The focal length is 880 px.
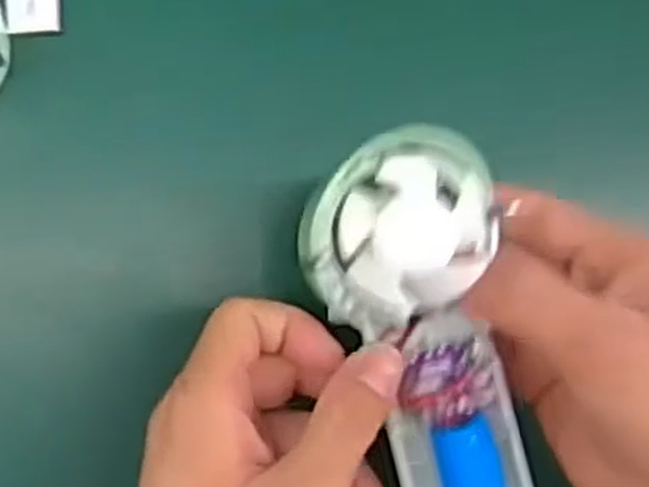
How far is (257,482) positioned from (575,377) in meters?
0.104

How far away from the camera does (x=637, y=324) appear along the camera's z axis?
28.8cm

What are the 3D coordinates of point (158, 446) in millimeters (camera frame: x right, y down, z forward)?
(-54, 67, 280)

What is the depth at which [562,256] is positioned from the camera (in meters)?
0.328

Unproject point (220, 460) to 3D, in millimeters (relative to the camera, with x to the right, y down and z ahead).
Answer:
(-33, 68, 270)

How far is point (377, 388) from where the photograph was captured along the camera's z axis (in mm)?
284

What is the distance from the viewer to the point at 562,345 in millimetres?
285

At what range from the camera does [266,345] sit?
30.8cm

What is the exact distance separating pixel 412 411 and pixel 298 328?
4.9 cm

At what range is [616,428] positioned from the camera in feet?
0.925

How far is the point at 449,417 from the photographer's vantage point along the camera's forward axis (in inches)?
11.88

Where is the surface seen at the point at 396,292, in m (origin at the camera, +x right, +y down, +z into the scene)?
(0.022, 0.017, 0.287)

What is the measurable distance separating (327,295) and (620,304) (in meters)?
0.093

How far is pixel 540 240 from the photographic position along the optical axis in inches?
12.92

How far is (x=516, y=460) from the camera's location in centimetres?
30.6
